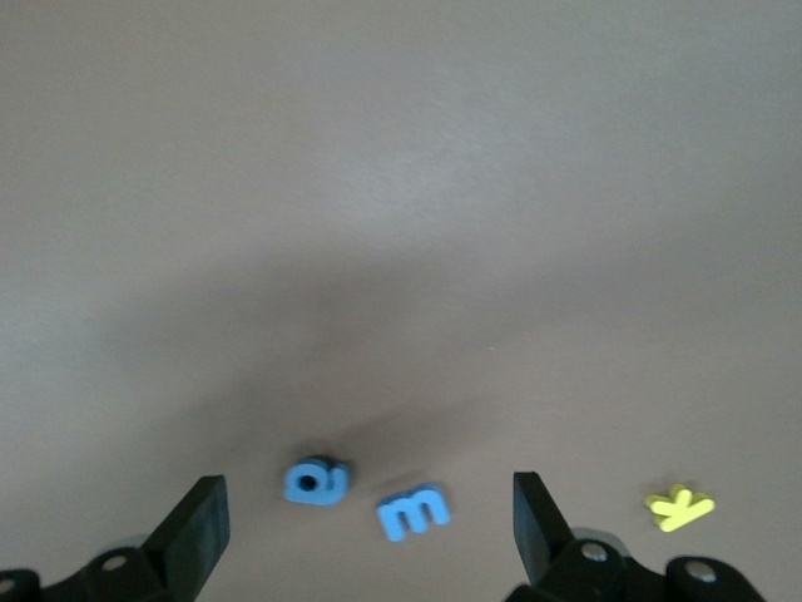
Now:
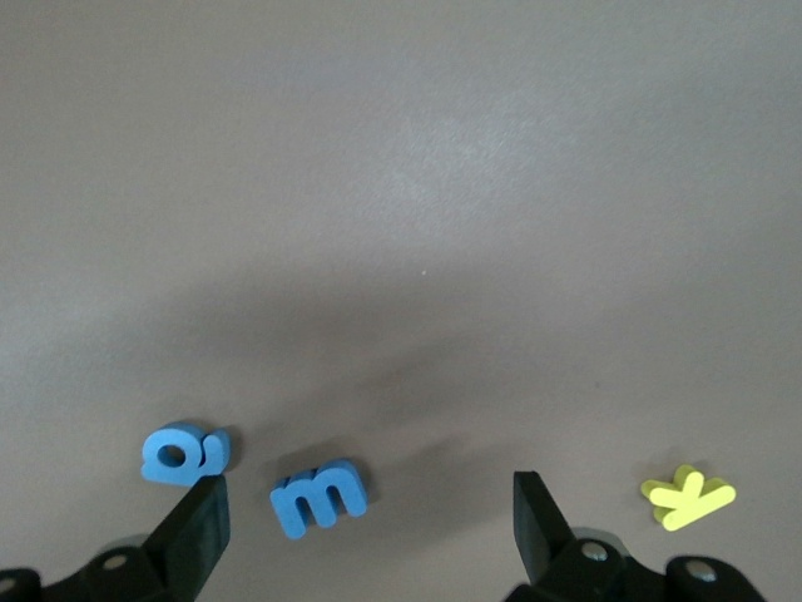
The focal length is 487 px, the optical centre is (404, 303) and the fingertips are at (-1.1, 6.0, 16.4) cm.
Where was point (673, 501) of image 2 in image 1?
[668, 510]
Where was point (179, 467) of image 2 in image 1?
[312, 491]
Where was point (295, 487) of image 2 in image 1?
[396, 504]
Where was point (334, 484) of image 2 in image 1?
[425, 502]
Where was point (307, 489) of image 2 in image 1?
[405, 505]
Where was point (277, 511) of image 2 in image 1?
[382, 521]
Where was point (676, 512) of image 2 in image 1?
[670, 518]
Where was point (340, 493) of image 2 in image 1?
[429, 508]
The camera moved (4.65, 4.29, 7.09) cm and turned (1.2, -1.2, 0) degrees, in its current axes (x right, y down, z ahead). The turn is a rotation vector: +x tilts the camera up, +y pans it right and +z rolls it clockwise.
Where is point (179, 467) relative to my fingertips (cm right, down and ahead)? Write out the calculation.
Same point in image 1: (312, 491)
Lens distortion: small
Without the rotation = (312, 491) rotated by (-1.2, 1.2, 0) degrees = (322, 502)
Shift in x = 322 - 179 = 143 px
Pixels from centre = 322 - 404 = -82 px
Depth = (focal length × move right - pixels from centre × move ahead) / shift = (487 × 4.65 - (-82) × 7.09) / 143 = (2264.55 - (-581.38)) / 143 = 2845.93 / 143 = 19.9 cm
Right of the camera = (x - centre x) × depth / focal length = (179 - 404) × 19.9 / 487 = -9.2 cm
Down from the camera = (y - centre y) × depth / focal length = (467 - 303) × 19.9 / 487 = 6.7 cm
From the fingertips = (right, down, depth) - fingertips = (-9.2, 6.7, 19.9) - (-1.1, 6.0, 16.4) = (-8.1, 0.7, 3.5) cm
Would the fingertips close on that exact spot? no
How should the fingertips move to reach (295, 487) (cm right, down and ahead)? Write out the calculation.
Same point in image 1: (396, 504)
Lens distortion: small
Without the rotation = (396, 504) rotated by (-1.2, 1.2, 0) degrees = (406, 516)
Shift in x = 406 - 295 = 111 px
Pixels from centre = 406 - 404 = 2 px
Depth = (focal length × move right - pixels from centre × move ahead) / shift = (487 × 4.65 - 2 × 7.09) / 111 = (2264.55 - 14.18) / 111 = 2250.37 / 111 = 20.3 cm
Right of the camera = (x - centre x) × depth / focal length = (295 - 404) × 20.3 / 487 = -4.5 cm
Down from the camera = (y - centre y) × depth / focal length = (487 - 303) × 20.3 / 487 = 7.7 cm
From the fingertips = (right, down, depth) - fingertips = (-4.5, 7.7, 20.3) - (-1.1, 6.0, 16.4) = (-3.4, 1.7, 3.9) cm
Would the fingertips close on that exact spot? no
